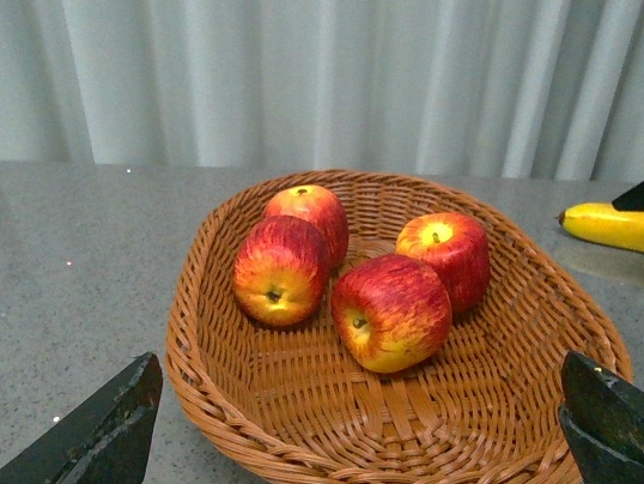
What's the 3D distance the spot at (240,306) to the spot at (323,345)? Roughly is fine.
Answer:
6 centimetres.
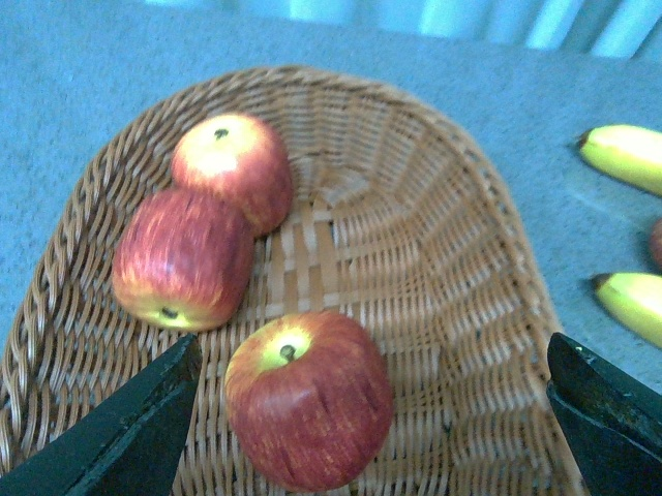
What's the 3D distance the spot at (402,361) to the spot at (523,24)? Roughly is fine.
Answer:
40 centimetres.
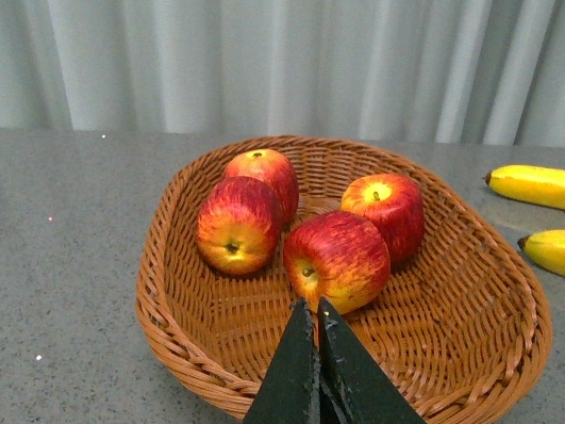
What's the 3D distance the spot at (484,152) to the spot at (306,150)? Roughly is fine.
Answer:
33 centimetres.
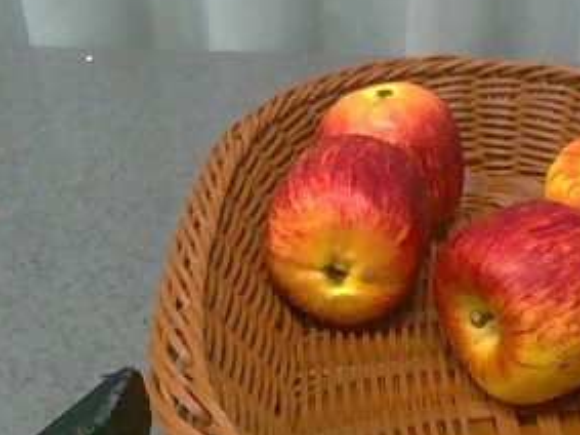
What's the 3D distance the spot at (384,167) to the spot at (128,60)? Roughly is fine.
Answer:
40 centimetres.
